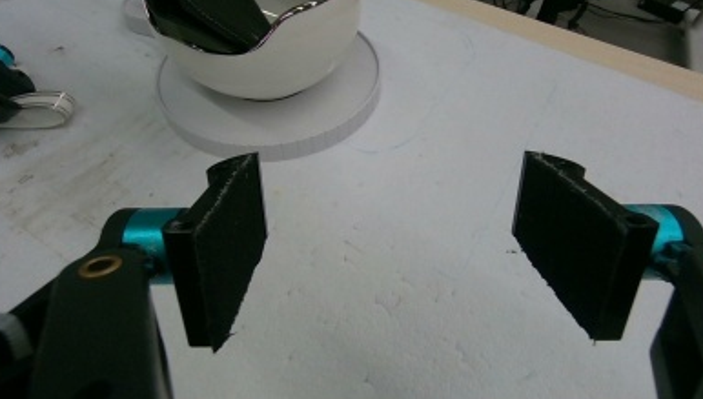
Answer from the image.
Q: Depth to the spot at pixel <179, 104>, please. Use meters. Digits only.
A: 0.275
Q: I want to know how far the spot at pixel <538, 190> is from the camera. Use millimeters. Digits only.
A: 98
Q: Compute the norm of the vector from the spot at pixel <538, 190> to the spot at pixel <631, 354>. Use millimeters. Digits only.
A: 151
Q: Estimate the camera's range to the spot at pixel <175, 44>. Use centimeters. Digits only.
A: 22.5
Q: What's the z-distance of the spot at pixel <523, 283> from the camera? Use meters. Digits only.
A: 0.212
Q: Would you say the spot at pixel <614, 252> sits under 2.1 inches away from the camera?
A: No
